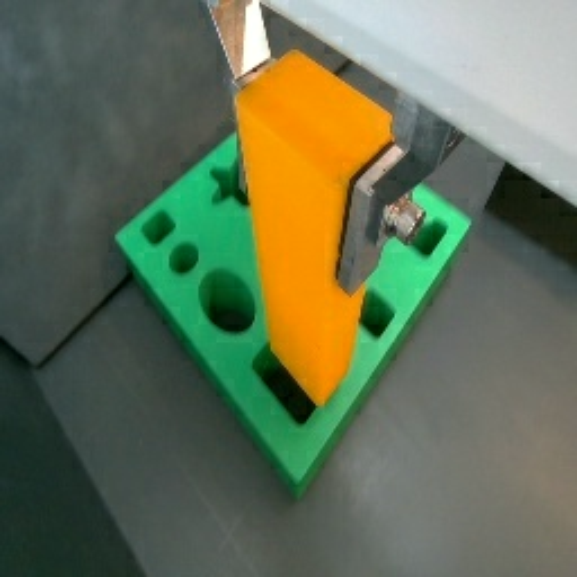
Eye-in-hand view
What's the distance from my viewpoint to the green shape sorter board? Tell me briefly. Estimated at 32.0 centimeters.
